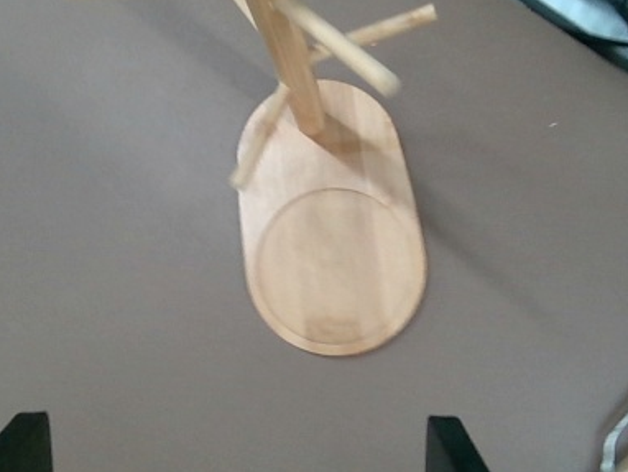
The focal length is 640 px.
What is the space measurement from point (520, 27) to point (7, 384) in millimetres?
508

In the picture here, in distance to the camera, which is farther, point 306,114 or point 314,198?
point 314,198

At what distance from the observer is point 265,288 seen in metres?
0.498

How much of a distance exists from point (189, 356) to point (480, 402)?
0.224 metres

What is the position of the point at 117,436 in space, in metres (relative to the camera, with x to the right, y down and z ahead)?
(-0.155, 0.158, 0.500)

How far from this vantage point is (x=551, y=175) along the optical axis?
0.498m

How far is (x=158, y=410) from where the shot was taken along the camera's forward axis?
50.0cm

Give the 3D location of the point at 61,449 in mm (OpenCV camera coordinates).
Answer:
(-201, 171, 502)

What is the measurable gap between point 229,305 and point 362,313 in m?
0.106

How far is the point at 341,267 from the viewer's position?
49.3 centimetres

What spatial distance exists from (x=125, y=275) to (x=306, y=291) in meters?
0.151

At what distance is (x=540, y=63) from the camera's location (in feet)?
1.671

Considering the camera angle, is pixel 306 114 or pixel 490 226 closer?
pixel 306 114

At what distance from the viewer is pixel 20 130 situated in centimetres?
54.2

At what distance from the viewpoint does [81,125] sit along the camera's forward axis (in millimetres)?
538

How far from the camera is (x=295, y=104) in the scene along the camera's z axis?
1.434 ft

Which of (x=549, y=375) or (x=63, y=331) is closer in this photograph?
(x=549, y=375)

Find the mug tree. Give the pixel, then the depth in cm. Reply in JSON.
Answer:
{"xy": [306, 106], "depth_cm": 43.9}
